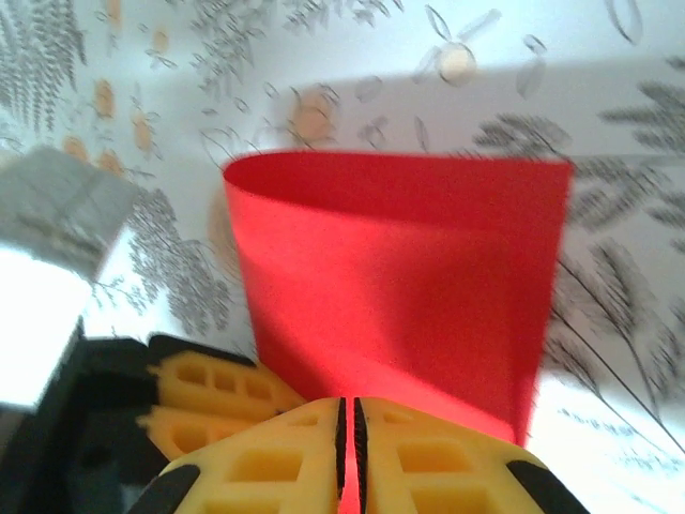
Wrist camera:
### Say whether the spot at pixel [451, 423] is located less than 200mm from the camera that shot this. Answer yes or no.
yes

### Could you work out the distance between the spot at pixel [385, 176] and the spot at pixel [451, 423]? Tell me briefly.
Looks like 69mm.

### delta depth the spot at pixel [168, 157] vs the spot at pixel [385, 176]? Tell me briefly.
Close to 65mm.

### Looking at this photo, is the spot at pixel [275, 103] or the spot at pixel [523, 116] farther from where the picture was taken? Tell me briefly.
The spot at pixel [275, 103] lies farther out.

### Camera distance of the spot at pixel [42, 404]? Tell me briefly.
I'd estimate 106mm.

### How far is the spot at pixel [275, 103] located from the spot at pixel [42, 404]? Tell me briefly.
Straight line: 110mm.

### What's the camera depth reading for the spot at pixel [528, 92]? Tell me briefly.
Estimated at 94mm.

